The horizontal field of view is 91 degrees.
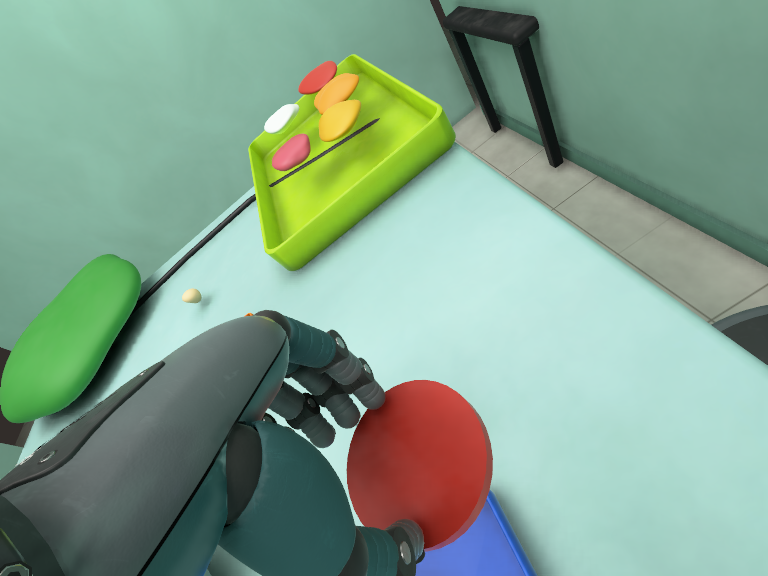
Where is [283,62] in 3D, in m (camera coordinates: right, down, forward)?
(-0.424, -0.952, 1.592)

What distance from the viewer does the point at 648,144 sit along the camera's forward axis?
1029 mm

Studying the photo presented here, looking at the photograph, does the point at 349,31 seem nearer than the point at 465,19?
No

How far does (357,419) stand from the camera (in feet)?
0.662

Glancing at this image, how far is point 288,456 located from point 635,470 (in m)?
0.287

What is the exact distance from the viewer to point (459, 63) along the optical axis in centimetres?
235.4

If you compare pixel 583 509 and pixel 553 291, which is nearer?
pixel 583 509

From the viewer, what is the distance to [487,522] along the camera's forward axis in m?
0.301

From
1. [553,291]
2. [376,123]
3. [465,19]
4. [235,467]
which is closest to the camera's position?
[235,467]

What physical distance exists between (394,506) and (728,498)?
227 mm

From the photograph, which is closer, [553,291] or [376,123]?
[553,291]

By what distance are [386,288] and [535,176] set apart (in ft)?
4.047

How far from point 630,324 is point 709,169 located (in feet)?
2.846

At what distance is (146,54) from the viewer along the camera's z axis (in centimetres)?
143.5

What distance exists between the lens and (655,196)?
1.127 meters

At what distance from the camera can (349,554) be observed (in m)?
0.102

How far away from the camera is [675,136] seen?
3.040ft

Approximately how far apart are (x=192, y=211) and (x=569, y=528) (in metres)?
1.984

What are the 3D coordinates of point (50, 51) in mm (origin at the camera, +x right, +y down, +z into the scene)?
(-1192, -845, 1347)

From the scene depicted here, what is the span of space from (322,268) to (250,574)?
1.330 ft

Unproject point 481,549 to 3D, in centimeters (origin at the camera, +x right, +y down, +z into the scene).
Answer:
(7.6, 20.4, 29.4)

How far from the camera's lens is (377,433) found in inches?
7.82

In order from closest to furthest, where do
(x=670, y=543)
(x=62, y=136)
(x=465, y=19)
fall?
(x=670, y=543)
(x=465, y=19)
(x=62, y=136)
